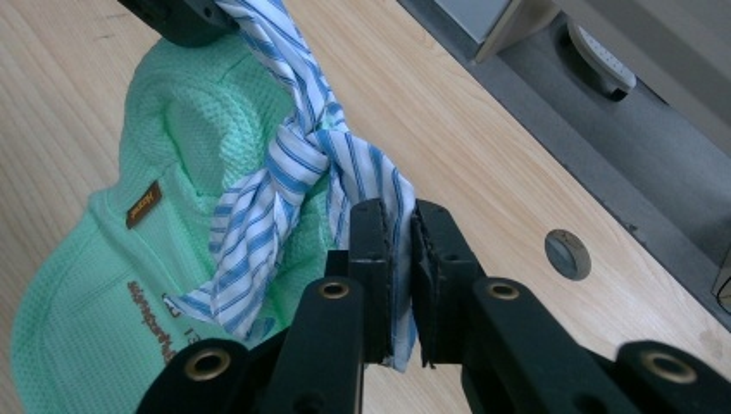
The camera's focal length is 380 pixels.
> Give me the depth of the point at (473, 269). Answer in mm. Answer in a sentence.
The point at (473, 269) appears at a camera distance of 74 mm.
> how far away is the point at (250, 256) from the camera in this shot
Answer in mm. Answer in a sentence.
Along the camera's viewing axis, the point at (250, 256) is 104 mm out.
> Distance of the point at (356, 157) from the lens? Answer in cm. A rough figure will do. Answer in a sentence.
From the viewpoint of this photo, the point at (356, 157) is 10 cm away.
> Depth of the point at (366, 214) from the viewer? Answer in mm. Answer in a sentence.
The distance from the camera to the point at (366, 214) is 90 mm.
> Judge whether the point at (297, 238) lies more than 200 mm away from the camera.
No.
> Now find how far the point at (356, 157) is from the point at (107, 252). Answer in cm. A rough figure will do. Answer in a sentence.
A string stretched from the point at (107, 252) to the point at (356, 157) would measure 17 cm.
